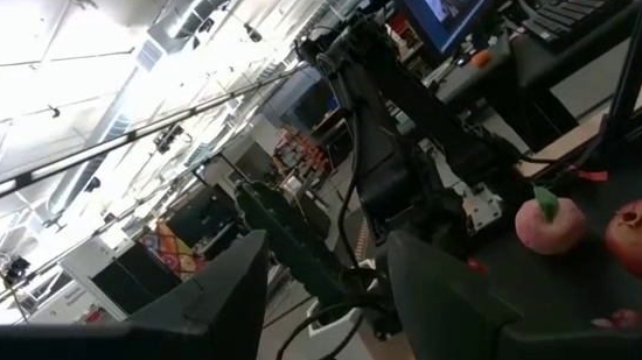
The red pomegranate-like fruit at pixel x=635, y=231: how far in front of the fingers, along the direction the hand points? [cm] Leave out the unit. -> 20.3
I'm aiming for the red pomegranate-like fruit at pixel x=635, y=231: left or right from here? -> right
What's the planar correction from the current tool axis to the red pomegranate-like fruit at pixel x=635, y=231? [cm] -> right 29.2, then down 10.1
